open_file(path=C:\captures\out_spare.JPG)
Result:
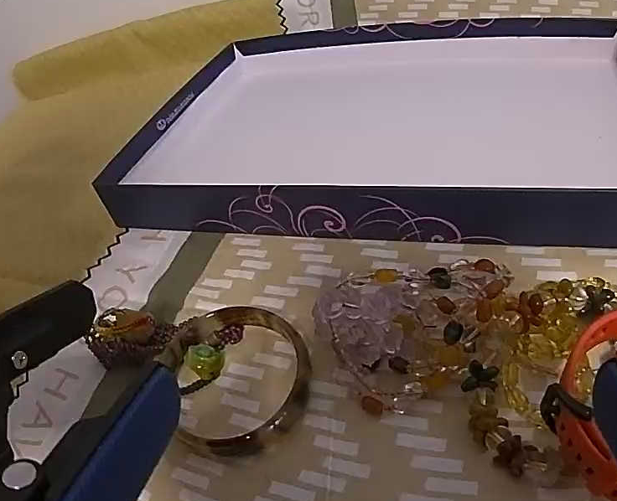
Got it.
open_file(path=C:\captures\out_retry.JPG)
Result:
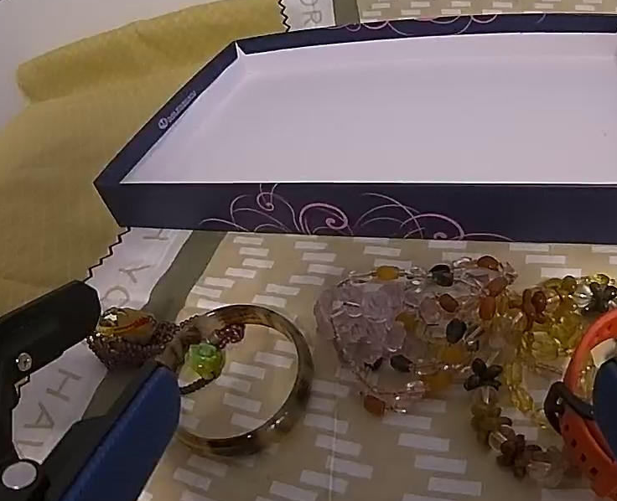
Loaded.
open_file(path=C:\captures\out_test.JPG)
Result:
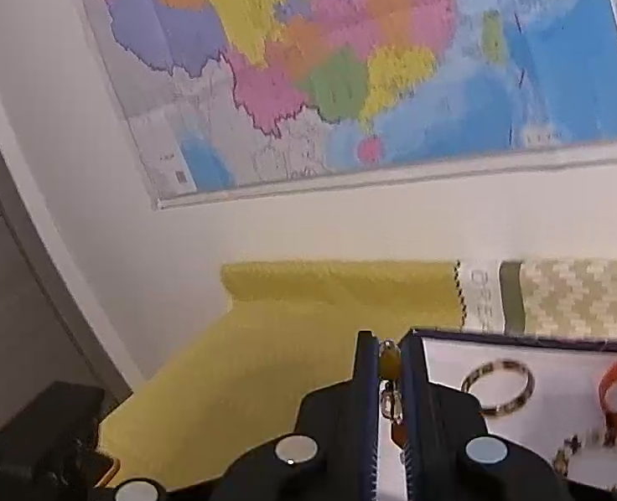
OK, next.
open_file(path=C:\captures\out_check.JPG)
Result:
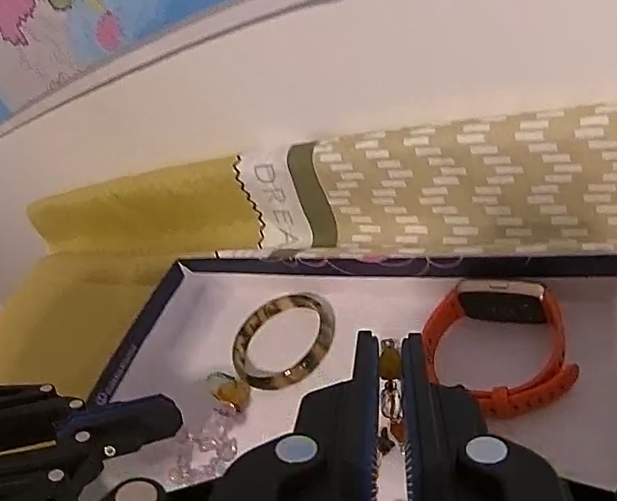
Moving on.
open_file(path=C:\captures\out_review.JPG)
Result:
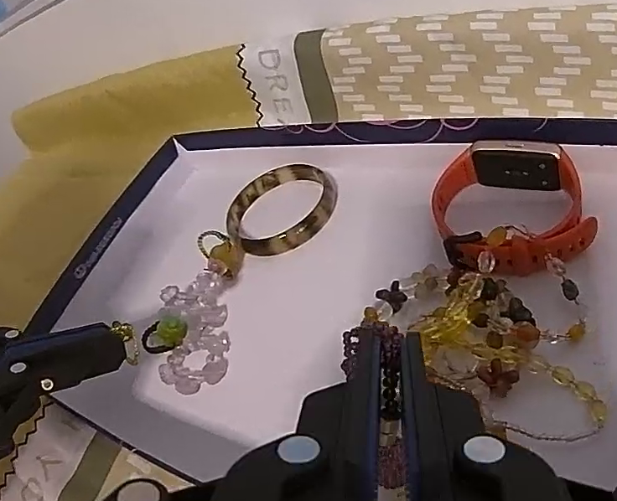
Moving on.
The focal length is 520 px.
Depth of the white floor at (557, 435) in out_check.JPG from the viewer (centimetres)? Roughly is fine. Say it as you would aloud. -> eighteen centimetres
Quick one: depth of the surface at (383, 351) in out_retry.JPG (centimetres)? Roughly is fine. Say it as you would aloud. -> seventeen centimetres
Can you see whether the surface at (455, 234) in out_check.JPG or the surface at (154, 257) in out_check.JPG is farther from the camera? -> the surface at (154, 257) in out_check.JPG
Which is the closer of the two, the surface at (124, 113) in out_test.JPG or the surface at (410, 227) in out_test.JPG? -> the surface at (410, 227) in out_test.JPG
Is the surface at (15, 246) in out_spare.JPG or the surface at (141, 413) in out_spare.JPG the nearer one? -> the surface at (141, 413) in out_spare.JPG
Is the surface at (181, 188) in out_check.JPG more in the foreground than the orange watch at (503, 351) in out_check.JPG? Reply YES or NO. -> NO
